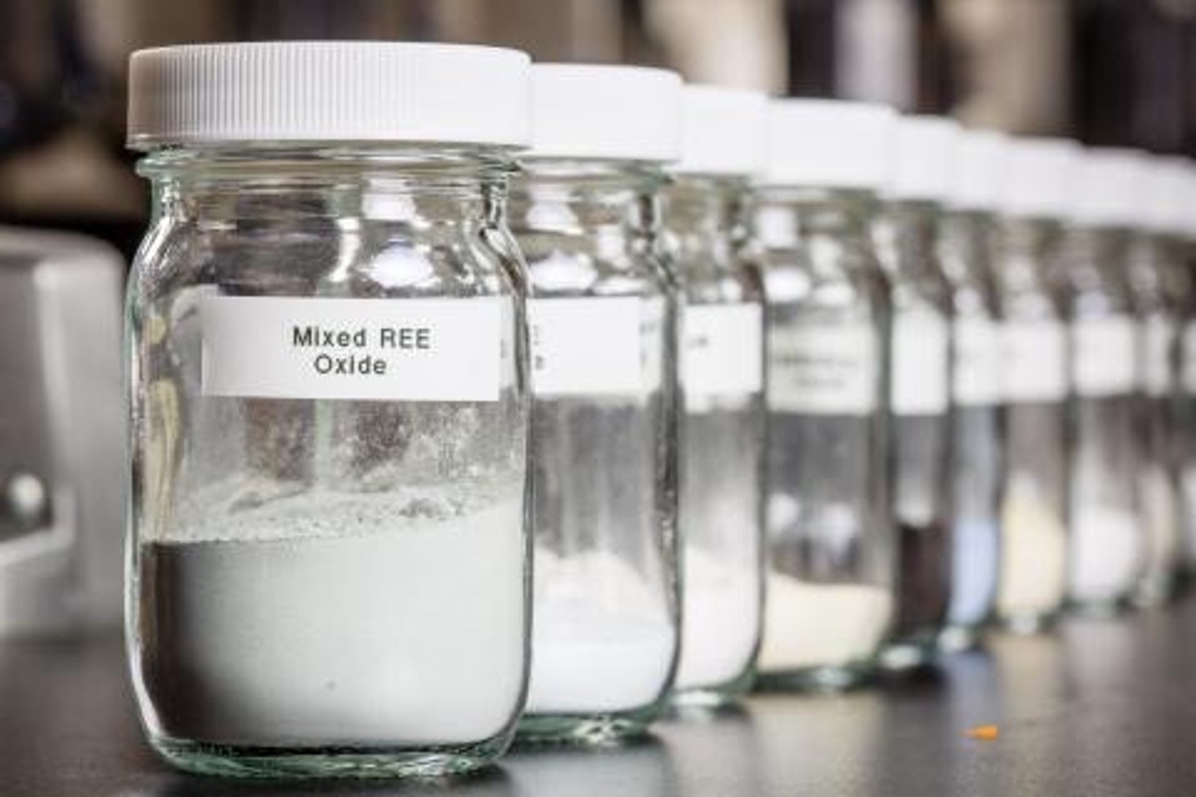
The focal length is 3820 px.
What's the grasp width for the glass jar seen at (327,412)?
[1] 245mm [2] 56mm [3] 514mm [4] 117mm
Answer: 2
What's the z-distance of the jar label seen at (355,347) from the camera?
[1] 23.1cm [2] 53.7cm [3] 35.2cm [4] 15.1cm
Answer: 2
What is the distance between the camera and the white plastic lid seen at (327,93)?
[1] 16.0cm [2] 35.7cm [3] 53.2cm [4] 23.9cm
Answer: 3
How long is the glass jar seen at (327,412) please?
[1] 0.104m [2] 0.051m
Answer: 1
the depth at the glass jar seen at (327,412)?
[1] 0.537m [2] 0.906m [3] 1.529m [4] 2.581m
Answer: 1
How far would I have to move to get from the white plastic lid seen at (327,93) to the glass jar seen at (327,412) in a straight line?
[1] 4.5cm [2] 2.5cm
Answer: 1
